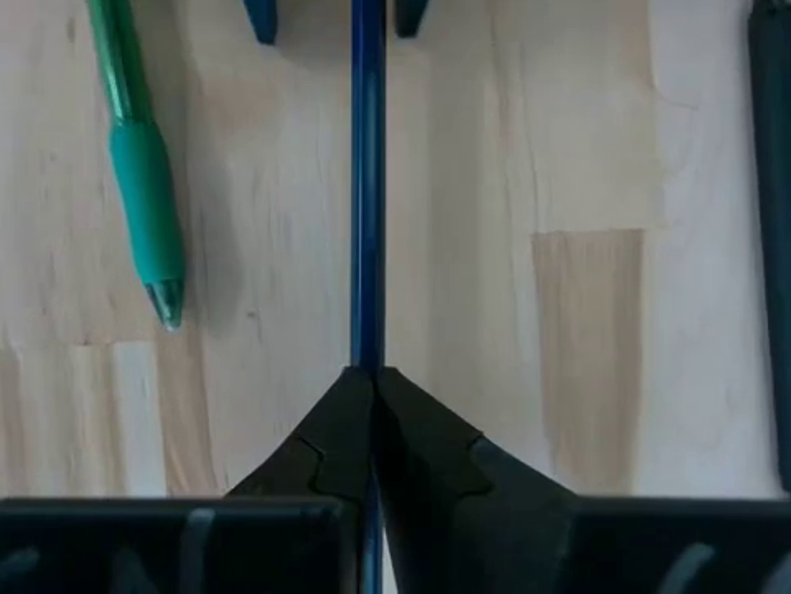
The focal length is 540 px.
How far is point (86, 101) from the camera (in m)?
0.119
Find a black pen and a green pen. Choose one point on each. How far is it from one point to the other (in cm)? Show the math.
Black pen: pixel (786, 248), depth ≈ 13.2 cm
Green pen: pixel (137, 183), depth ≈ 11.5 cm
Gap in the image plane ≈ 15.6 cm
Depth gap = 13.2 - 11.5 = 1.7 cm
Total distance = √(gap in the image plane² + depth gap²) = √(15.6² + 1.7²) = 15.7 cm
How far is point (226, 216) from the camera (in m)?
0.122
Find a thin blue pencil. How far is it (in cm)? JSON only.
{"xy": [368, 183], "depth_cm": 11.4}
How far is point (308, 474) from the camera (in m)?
0.063
